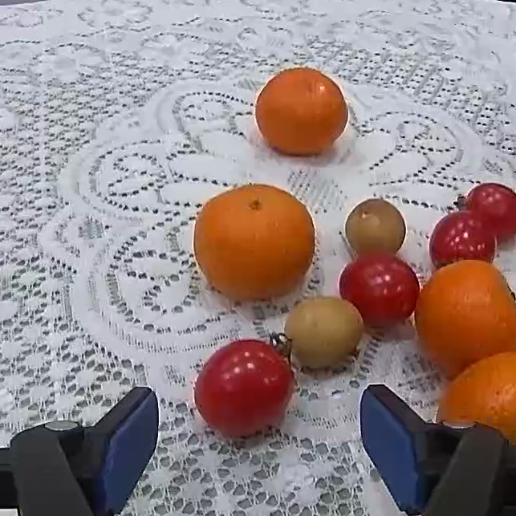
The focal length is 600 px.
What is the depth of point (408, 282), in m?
0.222
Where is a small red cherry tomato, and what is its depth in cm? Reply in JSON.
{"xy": [245, 386], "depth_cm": 18.4}
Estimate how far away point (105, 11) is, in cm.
45.3
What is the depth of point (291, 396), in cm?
19.3
